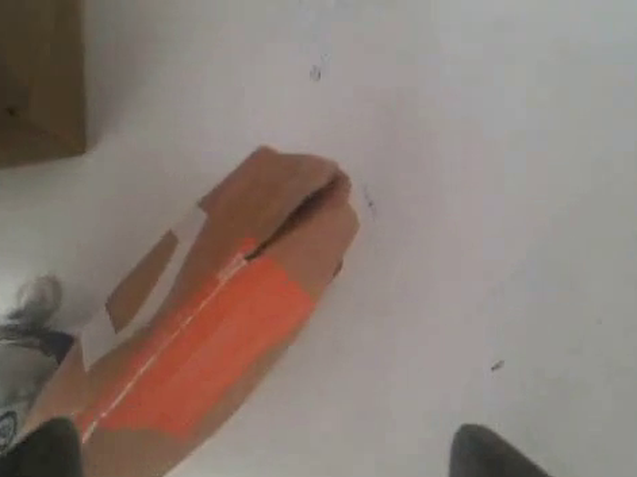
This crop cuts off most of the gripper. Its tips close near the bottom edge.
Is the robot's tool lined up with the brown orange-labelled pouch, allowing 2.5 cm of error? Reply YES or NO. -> YES
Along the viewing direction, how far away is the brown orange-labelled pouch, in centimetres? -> 17.7
